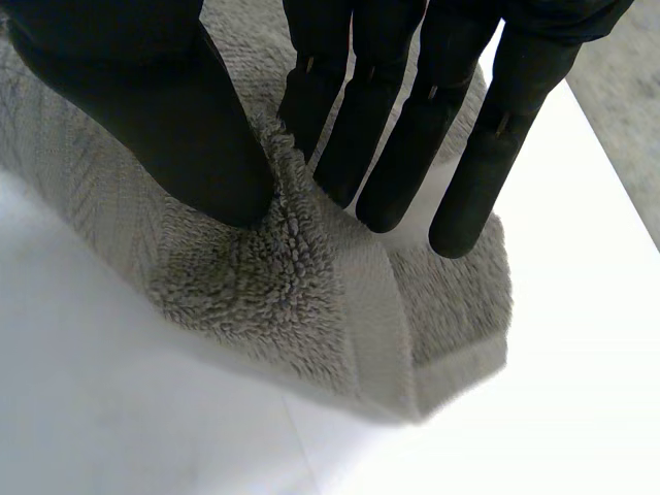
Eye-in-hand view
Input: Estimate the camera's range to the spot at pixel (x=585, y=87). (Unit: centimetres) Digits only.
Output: 51.6
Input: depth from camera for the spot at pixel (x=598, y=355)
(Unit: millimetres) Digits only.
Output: 306
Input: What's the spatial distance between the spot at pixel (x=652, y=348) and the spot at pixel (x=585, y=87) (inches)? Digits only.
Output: 13.3
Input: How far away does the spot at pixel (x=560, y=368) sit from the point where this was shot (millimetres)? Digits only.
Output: 281
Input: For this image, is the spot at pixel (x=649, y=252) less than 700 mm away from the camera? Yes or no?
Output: Yes.
